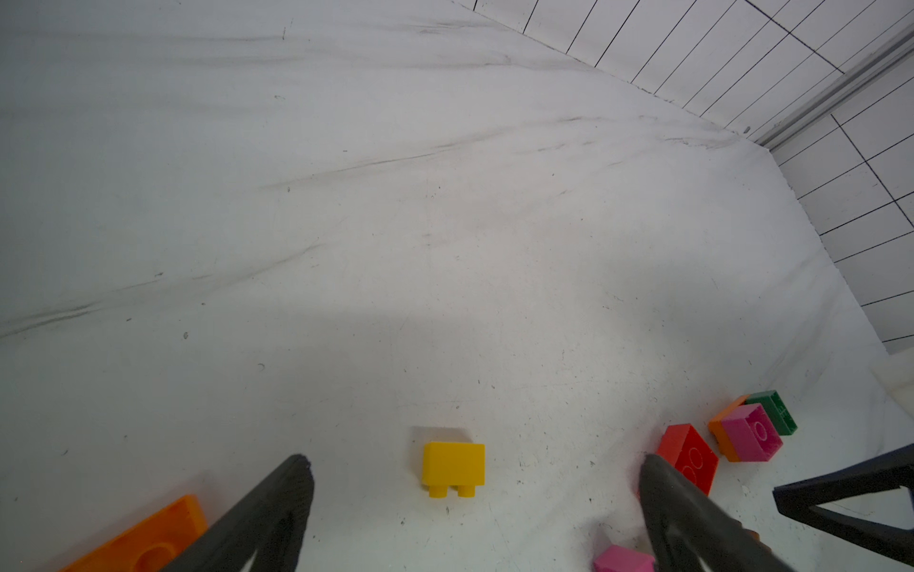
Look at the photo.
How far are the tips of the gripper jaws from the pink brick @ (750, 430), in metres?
It measures 0.265 m.
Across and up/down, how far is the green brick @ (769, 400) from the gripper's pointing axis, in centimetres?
It's 24.9 cm right and 11.4 cm down in the gripper's frame.
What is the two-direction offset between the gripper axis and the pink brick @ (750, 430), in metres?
To line the gripper up with the pink brick @ (750, 430) in its own frame, it should move 0.212 m right and 0.114 m down.
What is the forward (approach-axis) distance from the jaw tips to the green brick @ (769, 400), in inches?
Close to 5.5 in.
